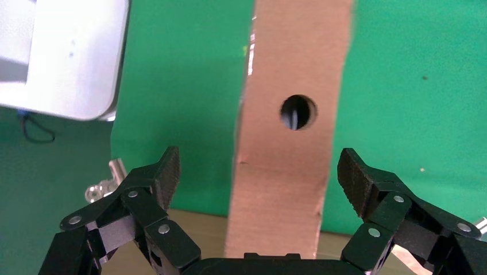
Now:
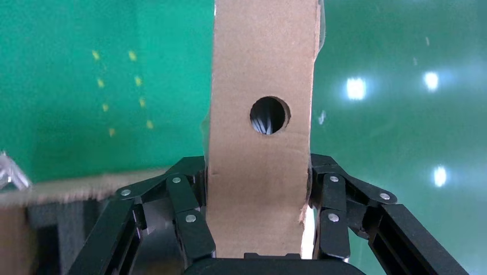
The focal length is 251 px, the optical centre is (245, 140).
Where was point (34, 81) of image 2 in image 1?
[164, 88]
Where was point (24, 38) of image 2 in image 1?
[168, 32]
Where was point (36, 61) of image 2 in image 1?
[173, 63]
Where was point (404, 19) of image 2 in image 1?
out of view
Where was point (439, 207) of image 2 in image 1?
out of view
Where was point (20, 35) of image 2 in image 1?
[165, 28]
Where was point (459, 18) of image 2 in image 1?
out of view
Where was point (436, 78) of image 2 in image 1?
out of view
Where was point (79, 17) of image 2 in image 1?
[236, 12]
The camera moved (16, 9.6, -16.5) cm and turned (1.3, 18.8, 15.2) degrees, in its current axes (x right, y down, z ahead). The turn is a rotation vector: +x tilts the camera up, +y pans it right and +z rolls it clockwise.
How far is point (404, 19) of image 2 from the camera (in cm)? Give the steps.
Same point in image 1: out of view, so can't triangulate
Depth by eye: about 69.2 cm
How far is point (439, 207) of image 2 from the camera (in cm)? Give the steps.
Same point in image 1: out of view, so can't triangulate
Depth by eye: about 73.7 cm
